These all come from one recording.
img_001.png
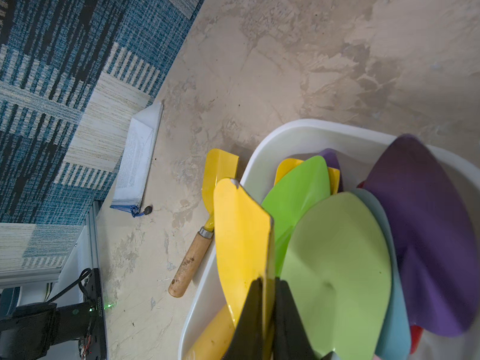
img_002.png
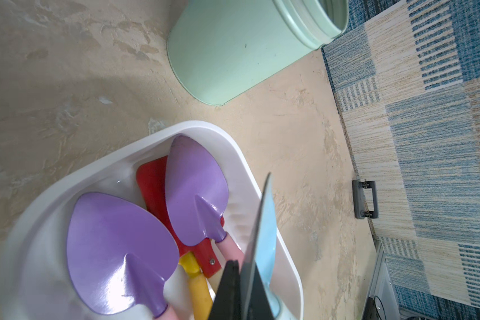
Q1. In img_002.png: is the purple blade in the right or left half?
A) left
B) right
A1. A

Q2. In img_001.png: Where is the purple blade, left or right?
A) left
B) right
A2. B

